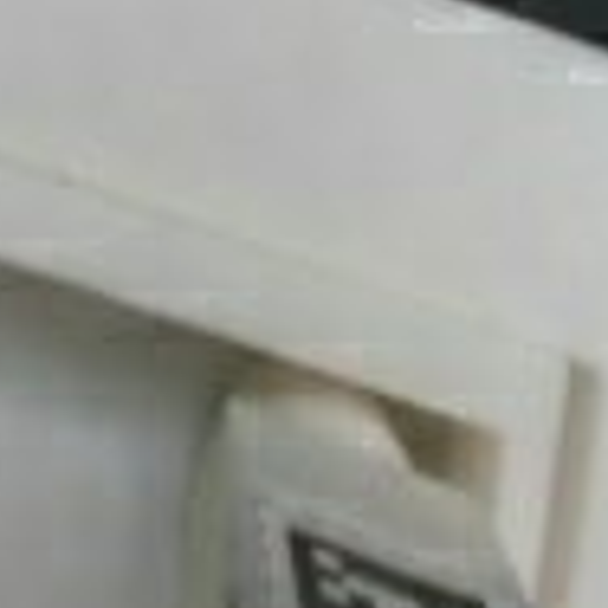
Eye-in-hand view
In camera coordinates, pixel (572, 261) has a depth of 5 inches.
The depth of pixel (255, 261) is 5 inches.
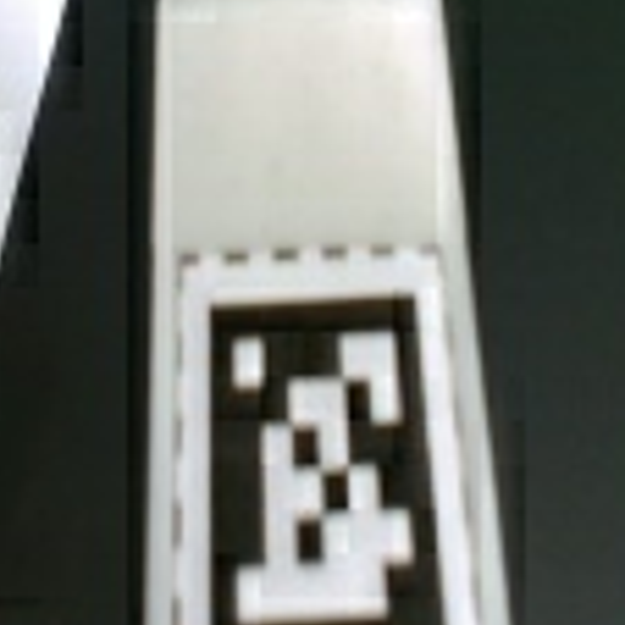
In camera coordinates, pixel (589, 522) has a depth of 10 inches.
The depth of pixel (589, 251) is 11 inches.
